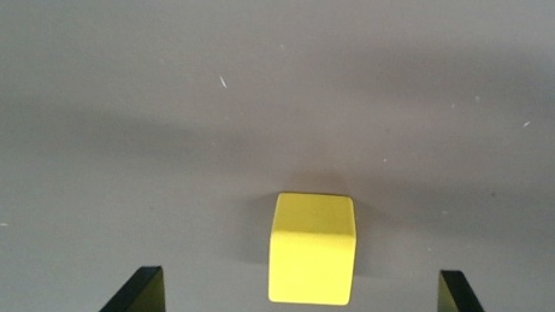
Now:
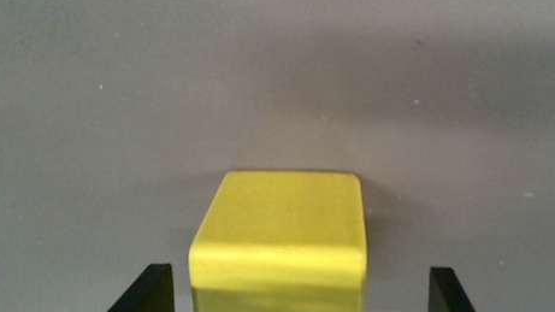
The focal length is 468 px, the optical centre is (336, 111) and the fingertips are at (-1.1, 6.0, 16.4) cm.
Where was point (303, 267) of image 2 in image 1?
[326, 244]
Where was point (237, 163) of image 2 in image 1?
[284, 187]
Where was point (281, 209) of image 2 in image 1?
[312, 215]
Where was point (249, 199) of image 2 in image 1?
[295, 209]
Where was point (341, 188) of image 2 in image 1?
[342, 204]
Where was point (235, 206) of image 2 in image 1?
[288, 213]
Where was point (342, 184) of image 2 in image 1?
[343, 202]
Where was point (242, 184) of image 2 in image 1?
[289, 201]
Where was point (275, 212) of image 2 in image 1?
[309, 217]
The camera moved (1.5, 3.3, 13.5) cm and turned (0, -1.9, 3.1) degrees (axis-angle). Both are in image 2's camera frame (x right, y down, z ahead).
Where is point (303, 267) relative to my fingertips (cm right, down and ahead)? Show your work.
Match in image 1: (326, 244)
Lens distortion: small
Corrected for the turn = (326, 244) rotated by (0, 1.9, -3.1) degrees = (349, 244)
Parallax in x = 349 - 303 = 46 px
Pixels from centre = 349 - 336 = 13 px
Depth = (focal length × move right - pixels from centre × move ahead) / parallax = (468 × 1.5 - 13 × 13.5) / 46 = (702 - 175.5) / 46 = 526.5 / 46 = 11.4 cm
Right of the camera = (x - centre x) × depth / focal length = (303 - 336) × 11.4 / 468 = -0.8 cm
Down from the camera = (y - centre y) × depth / focal length = (267 - 111) × 11.4 / 468 = 3.8 cm
From the fingertips = (right, down, depth) - fingertips = (-0.8, 3.8, 11.4) - (-1.1, 6.0, 16.4) = (0.3, -2.2, -5.0) cm
Between the fingers? no
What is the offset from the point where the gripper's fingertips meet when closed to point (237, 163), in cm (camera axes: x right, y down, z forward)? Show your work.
Match in image 1: (284, 187)
Lens distortion: small
Corrected for the turn = (284, 187) rotated by (0, 1.9, -3.1) degrees = (304, 189)
Parallax in x = 304 - 237 = 67 px
Pixels from centre = 304 - 336 = -32 px
Depth = (focal length × move right - pixels from centre × move ahead) / parallax = (468 × 1.5 - (-32) × 13.5) / 67 = (702 - (-432)) / 67 = 1134 / 67 = 16.9 cm
Right of the camera = (x - centre x) × depth / focal length = (237 - 336) × 16.9 / 468 = -3.6 cm
Down from the camera = (y - centre y) × depth / focal length = (163 - 111) × 16.9 / 468 = 1.9 cm
From the fingertips = (right, down, depth) - fingertips = (-3.6, 1.9, 16.9) - (-1.1, 6.0, 16.4) = (-2.5, -4.1, 0.5) cm
Between the fingers? no
